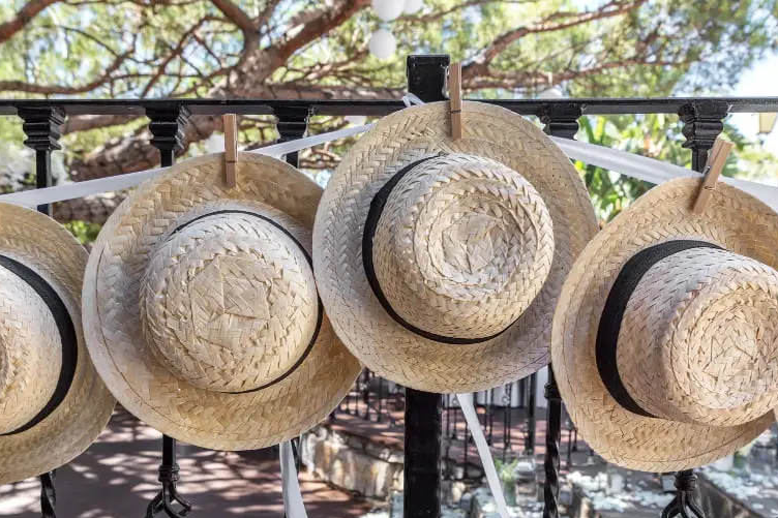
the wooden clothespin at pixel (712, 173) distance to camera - 30.1 in
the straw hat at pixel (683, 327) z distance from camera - 27.7 in
